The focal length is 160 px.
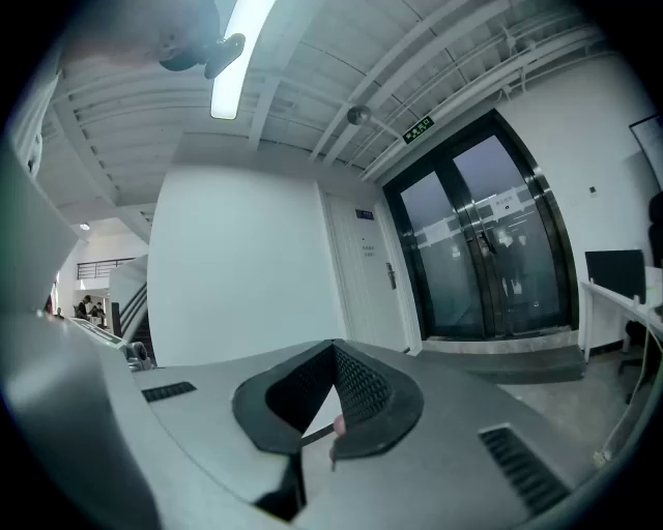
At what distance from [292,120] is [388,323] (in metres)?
2.333

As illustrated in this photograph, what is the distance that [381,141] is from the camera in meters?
1.582

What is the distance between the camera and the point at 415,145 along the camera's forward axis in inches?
57.70

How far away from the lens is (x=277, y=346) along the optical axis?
96.7 cm

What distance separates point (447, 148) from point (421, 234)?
1.148 m

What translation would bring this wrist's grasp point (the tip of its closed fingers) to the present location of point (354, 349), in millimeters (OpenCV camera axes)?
(21, 3, -12)

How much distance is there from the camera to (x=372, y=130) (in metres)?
1.435

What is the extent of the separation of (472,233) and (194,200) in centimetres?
257.7

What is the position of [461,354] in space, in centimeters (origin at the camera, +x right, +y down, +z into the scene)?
(146.4, 105.1, 134.9)

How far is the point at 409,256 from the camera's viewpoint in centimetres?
200.4

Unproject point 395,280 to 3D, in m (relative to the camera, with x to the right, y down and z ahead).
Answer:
(0.753, 0.206, 1.848)

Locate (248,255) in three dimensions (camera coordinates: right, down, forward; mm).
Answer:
(-604, -57, 1018)

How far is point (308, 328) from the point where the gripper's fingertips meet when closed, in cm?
112.5

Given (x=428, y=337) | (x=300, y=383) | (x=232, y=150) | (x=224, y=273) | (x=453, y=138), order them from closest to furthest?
(x=300, y=383)
(x=224, y=273)
(x=232, y=150)
(x=453, y=138)
(x=428, y=337)

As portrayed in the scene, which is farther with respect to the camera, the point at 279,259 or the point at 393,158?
the point at 393,158

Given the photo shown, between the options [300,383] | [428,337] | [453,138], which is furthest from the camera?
[428,337]

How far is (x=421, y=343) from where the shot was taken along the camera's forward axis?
1828 millimetres

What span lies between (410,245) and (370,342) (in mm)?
1388

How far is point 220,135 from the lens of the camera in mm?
1046

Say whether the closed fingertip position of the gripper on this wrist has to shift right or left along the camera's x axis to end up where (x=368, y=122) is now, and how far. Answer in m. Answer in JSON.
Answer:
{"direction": "right", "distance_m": 0.373}

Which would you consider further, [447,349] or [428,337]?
[428,337]

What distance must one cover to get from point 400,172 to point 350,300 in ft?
6.094

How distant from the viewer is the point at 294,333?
105.7 cm

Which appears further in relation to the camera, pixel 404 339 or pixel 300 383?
pixel 404 339

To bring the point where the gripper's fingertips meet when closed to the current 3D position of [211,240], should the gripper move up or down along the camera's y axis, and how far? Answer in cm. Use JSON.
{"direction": "up", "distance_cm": 20.7}

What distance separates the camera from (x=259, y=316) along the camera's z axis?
3.160ft

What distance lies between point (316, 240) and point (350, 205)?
710mm
